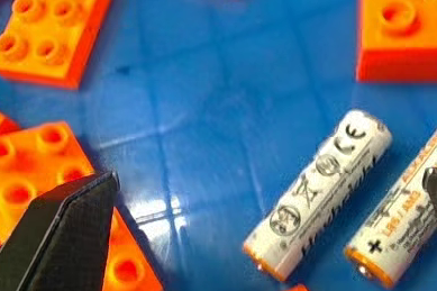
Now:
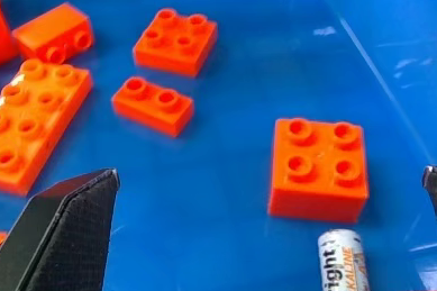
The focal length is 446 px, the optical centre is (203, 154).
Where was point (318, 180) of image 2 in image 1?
[423, 31]
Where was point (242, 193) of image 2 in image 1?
[322, 58]
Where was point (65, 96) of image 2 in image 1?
out of view
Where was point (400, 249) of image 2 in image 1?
out of view
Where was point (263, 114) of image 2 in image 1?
out of view
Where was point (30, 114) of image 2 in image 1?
out of view
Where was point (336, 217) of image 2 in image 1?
out of view
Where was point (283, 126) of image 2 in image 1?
out of view
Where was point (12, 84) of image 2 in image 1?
out of view
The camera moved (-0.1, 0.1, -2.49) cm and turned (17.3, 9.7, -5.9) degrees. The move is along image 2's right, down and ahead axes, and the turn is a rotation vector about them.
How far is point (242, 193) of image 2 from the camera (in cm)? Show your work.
Match in image 1: (322, 58)
Lens distortion: small
Corrected for the turn = (322, 58) rotated by (-17.3, -9.7, 5.9) degrees = (244, 203)
Disparity in y = 203 - 193 = 10 px
Pixels from centre = 203 - 154 = 49 px
Depth = (focal length × move down - pixels from centre × move ahead) / disparity = (446 × 0.1 - 49 × (-2.49)) / 10 = (44.6 - (-122.01)) / 10 = 166.61 / 10 = 16.7 cm
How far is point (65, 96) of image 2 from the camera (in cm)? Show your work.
Match in image 1: out of view, so can't triangulate
Estimated depth ≈ 19.5 cm
